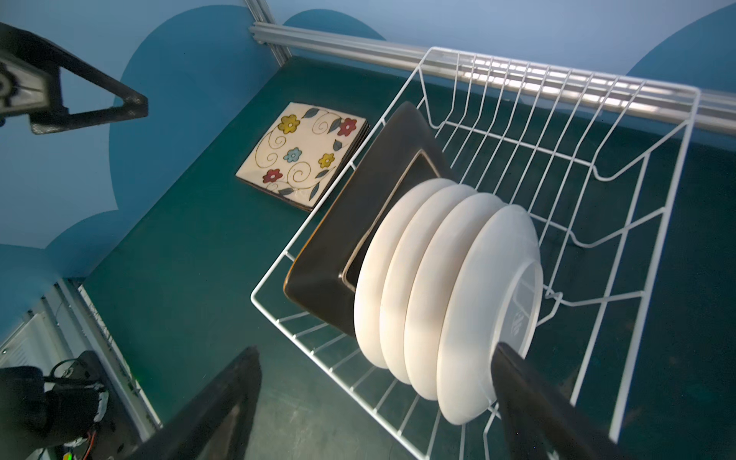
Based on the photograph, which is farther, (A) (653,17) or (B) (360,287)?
(A) (653,17)

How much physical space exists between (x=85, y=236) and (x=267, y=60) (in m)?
0.600

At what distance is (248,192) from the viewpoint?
1.784ft

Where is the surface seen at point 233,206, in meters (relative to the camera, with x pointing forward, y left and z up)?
(0.536, 0.285, 0.007)

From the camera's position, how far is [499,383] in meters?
0.090

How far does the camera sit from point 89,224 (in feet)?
1.847

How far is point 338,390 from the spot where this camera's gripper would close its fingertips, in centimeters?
30.5

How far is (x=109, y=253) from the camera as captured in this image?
22.15 inches

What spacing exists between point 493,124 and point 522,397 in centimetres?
45.6

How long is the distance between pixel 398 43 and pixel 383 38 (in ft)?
0.209

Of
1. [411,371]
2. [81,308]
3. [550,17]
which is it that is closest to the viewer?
[411,371]

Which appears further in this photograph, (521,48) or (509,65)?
(521,48)

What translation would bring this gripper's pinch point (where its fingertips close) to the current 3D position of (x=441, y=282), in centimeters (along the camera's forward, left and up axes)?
(10.2, -5.5, -0.1)

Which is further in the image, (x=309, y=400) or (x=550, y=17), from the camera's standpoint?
(x=550, y=17)

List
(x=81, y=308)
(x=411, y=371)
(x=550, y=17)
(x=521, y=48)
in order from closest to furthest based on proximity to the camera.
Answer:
(x=411, y=371) < (x=550, y=17) < (x=521, y=48) < (x=81, y=308)

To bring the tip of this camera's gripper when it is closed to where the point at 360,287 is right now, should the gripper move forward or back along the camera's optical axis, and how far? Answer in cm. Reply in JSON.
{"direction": "forward", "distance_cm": 12.2}

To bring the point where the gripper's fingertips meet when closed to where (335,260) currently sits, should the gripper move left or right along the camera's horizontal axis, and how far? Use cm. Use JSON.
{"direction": "left", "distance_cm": 2.7}

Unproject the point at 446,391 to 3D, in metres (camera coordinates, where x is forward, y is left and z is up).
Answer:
(0.196, -0.058, -0.130)

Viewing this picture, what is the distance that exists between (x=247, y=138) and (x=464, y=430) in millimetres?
658

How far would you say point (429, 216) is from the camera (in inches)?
8.70

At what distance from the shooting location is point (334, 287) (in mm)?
212

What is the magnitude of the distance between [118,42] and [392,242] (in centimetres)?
67.2

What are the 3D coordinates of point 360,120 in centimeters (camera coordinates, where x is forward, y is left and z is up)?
(52.4, 1.9, 17.0)

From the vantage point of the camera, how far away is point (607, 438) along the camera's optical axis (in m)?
0.057

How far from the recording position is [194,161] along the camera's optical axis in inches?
25.06

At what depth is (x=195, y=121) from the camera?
2.137 ft

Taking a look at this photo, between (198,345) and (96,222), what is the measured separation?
1.328ft
